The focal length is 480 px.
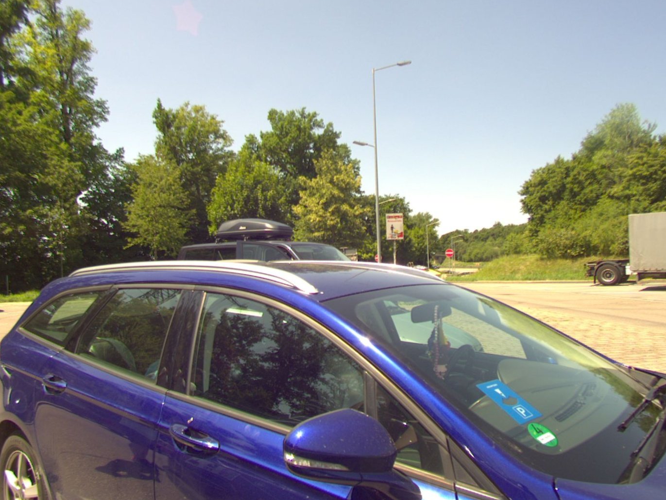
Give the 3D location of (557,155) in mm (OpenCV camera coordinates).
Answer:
(22107, -9059, 49573)

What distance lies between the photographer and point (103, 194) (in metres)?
36.8

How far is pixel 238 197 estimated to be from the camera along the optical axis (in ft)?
113

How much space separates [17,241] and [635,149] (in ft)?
170

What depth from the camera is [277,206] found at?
35.3 meters

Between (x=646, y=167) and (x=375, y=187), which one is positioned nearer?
(x=375, y=187)

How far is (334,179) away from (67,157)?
18791 millimetres

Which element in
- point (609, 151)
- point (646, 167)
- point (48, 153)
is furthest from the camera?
point (609, 151)

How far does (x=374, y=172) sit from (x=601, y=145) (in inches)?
1326

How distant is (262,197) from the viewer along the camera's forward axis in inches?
1403

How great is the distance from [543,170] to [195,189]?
3520 centimetres

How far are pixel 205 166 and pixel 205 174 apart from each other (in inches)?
75.5

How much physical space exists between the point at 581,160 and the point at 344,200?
37.3 metres

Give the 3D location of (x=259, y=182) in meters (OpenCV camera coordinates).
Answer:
(-5.55, -4.90, 36.21)

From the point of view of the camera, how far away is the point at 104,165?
140 feet

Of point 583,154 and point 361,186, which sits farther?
point 583,154

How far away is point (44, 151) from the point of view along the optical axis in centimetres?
2910

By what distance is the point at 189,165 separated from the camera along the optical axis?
4640cm

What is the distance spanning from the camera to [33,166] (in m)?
27.5

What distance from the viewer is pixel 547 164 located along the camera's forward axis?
168 feet

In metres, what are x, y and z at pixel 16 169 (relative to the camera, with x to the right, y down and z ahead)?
(-17.35, -4.30, 25.64)

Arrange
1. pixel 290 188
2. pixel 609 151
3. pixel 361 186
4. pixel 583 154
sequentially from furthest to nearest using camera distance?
pixel 290 188
pixel 583 154
pixel 609 151
pixel 361 186

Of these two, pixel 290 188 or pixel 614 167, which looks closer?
pixel 614 167
